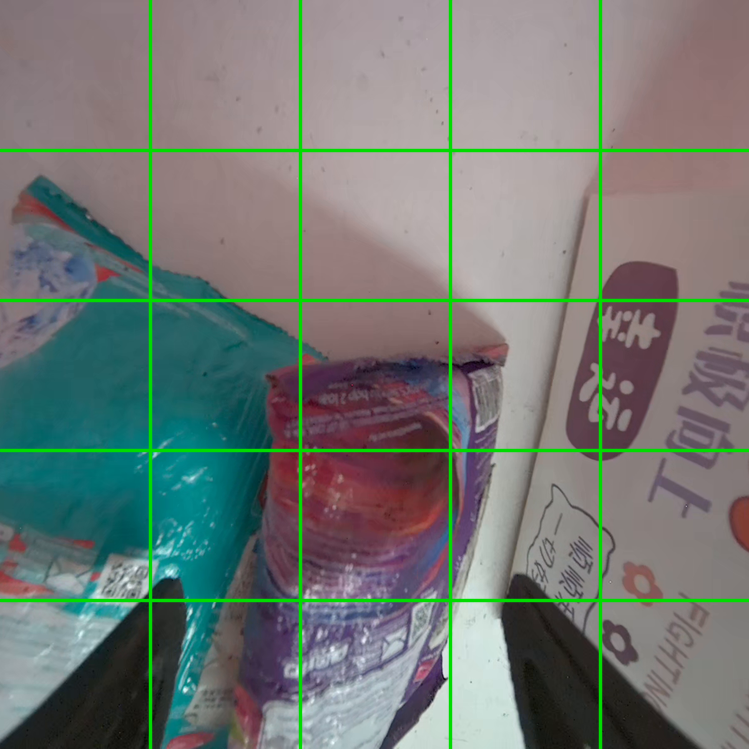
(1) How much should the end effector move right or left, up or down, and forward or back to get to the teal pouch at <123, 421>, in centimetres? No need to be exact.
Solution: 5 to the left, then 3 up, then 3 forward
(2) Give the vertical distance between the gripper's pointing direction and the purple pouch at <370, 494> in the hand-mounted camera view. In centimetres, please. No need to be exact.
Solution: 2 up
